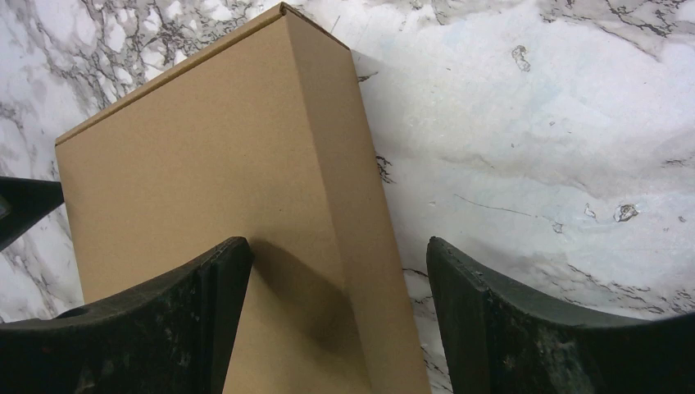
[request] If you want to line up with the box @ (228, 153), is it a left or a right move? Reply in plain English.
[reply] From the hand's current position, the box @ (228, 153) is to the left.
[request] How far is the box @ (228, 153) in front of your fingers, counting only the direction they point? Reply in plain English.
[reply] Moving straight along its axis, the tool tip reaches the level of the box @ (228, 153) after 1.3 inches.
